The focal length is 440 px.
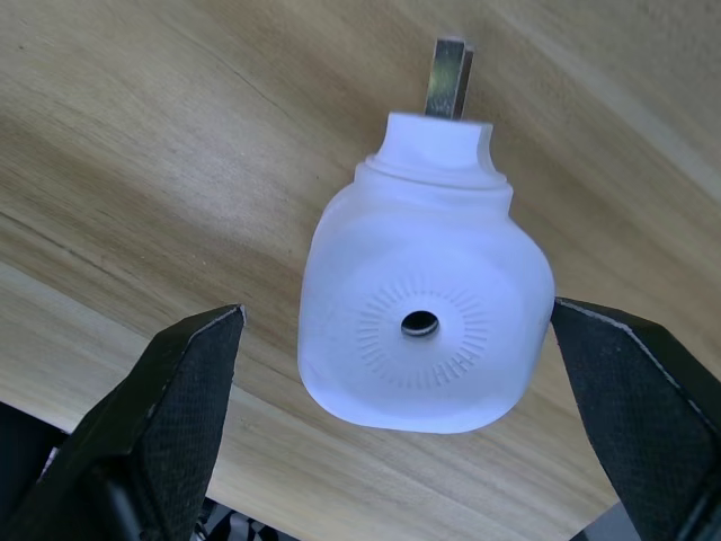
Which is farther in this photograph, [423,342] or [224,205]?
[224,205]

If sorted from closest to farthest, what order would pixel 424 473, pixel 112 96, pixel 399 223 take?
pixel 399 223 → pixel 112 96 → pixel 424 473

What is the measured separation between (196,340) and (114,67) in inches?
2.79

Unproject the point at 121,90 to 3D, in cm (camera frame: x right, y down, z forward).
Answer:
(-5.6, -4.3, 10.3)

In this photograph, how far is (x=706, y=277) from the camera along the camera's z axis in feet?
0.39

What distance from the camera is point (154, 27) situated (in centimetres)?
9.7

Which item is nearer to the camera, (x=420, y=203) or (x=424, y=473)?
(x=420, y=203)

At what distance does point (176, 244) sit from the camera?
11.9 centimetres

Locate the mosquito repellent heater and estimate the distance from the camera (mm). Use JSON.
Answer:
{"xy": [425, 321], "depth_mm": 93}

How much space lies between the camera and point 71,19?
96 mm

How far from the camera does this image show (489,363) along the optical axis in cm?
9.2

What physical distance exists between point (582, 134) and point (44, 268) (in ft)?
0.48

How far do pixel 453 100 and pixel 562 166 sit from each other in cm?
3.6

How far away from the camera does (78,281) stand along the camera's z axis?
0.411 feet

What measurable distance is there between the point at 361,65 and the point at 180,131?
0.05 meters

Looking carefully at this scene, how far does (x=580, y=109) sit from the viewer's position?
10.1cm

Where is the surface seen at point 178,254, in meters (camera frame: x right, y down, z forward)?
(-0.050, -0.005, 0.121)

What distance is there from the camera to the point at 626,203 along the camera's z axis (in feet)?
0.36
